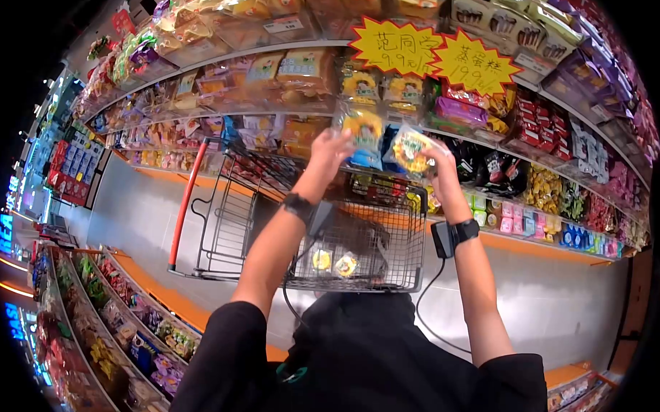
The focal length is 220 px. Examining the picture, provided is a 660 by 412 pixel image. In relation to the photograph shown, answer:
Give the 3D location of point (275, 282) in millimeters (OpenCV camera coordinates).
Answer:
(-93, 131, 358)

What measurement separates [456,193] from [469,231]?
73 millimetres

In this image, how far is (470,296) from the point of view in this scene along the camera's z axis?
316mm

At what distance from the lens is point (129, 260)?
1614 mm

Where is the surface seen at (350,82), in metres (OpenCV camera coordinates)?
(0.052, -0.315, 0.502)

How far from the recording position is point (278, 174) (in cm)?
95.0

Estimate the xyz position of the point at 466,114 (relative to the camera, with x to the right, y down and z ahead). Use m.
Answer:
(0.335, -0.226, 0.438)

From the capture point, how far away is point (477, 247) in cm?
32.7

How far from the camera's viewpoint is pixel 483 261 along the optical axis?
12.47 inches

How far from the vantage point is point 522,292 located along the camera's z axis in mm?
1107

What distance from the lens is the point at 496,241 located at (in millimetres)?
1118

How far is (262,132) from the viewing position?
853 millimetres

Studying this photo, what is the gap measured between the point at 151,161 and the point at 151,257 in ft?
3.27

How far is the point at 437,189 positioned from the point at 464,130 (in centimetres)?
25.4

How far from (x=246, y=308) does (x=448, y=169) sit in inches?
15.36

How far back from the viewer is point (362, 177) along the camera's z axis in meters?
0.93
